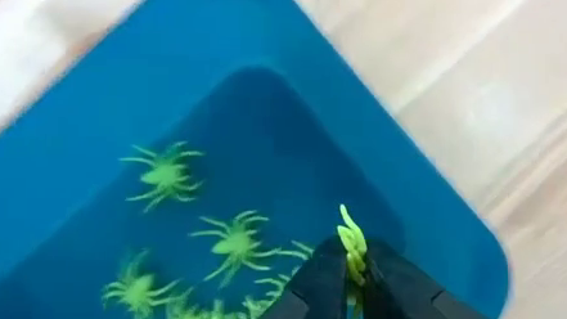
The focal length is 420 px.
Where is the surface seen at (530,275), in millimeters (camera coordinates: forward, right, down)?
(169, 107, 50)

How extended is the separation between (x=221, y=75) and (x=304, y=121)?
0.038 metres

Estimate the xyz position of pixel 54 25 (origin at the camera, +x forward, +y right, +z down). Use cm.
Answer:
(18.6, -9.6, -5.6)

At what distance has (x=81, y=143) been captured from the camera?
0.150 m

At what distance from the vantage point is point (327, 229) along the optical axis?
0.175 meters

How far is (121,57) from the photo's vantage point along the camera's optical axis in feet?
0.409

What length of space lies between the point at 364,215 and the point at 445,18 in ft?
0.294

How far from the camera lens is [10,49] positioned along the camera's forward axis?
0.188 meters

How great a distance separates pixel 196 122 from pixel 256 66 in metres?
0.034

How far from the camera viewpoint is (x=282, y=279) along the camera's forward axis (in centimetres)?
17.4

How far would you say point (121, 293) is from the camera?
0.179 m

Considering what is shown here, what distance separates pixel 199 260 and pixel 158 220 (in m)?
0.024

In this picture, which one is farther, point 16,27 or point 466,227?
point 16,27

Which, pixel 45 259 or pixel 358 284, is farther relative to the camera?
pixel 45 259

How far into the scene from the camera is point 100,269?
0.590 ft

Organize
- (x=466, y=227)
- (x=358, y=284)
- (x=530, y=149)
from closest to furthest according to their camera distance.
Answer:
(x=358, y=284) → (x=466, y=227) → (x=530, y=149)

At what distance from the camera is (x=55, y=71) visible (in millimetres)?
186

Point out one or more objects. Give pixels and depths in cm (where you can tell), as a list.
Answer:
- teal tray (441, 210)
- yellow-green spider (350, 234): 10.3 cm
